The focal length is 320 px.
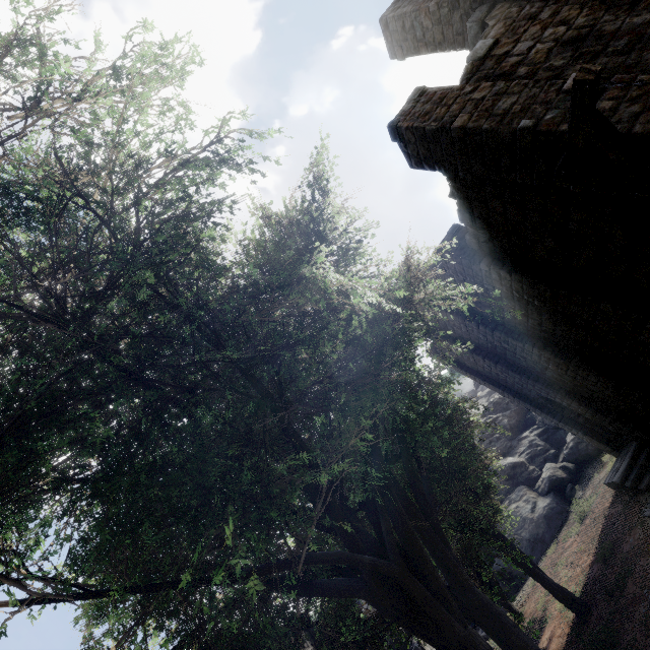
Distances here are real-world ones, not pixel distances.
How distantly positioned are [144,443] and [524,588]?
28092 mm

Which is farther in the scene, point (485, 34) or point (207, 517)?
point (485, 34)

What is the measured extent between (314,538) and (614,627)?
10827 millimetres

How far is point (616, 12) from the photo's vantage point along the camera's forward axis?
6473 mm

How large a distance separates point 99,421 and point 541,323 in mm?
13754

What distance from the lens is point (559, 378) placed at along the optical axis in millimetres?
15188

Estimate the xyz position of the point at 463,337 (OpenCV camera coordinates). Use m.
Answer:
(7.91, 0.72, 18.55)

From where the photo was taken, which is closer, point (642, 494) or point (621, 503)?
point (642, 494)

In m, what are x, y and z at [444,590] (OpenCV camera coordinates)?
(1.54, 3.43, 4.20)

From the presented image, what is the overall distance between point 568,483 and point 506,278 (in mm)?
22928

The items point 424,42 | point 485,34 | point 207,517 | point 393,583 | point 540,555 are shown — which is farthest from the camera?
point 540,555

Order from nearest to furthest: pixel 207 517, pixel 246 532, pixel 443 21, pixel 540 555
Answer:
pixel 246 532 < pixel 207 517 < pixel 443 21 < pixel 540 555

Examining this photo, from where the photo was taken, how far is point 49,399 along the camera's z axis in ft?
8.15

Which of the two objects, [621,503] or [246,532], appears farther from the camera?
[621,503]

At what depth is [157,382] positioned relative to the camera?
9.52ft

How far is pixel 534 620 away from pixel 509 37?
75.7 ft

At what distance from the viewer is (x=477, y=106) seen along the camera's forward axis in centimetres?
671

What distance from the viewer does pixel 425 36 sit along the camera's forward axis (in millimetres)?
10453

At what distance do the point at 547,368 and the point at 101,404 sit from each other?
17.3m

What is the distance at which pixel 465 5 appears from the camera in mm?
9070

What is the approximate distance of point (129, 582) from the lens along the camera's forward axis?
2691mm

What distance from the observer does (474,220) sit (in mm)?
9570

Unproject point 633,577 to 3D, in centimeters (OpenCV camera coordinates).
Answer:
(977, 800, 1030)
